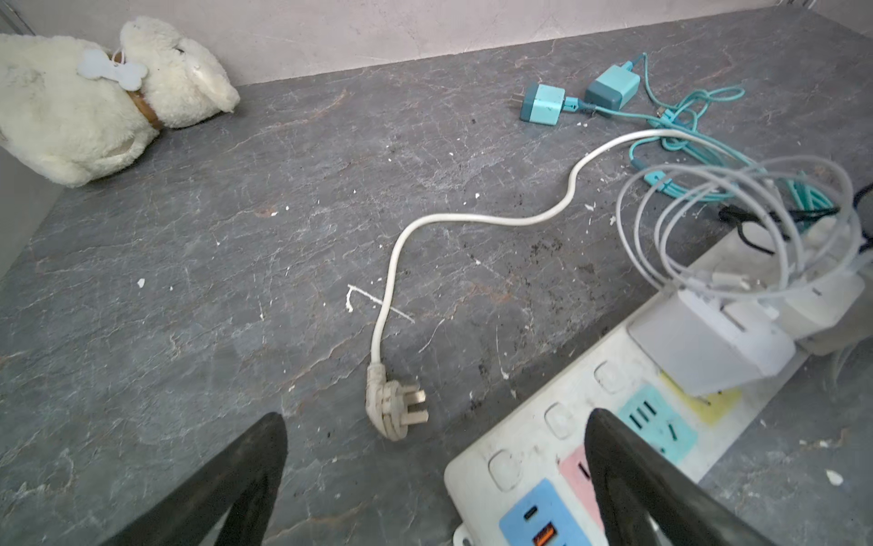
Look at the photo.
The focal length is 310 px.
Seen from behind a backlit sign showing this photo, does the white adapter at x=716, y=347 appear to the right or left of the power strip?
left
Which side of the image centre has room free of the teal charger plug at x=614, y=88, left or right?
left
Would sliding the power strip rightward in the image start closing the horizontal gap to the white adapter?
yes
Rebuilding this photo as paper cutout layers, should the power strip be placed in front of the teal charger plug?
yes
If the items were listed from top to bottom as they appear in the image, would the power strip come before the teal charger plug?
no
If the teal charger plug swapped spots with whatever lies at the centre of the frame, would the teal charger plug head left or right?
left
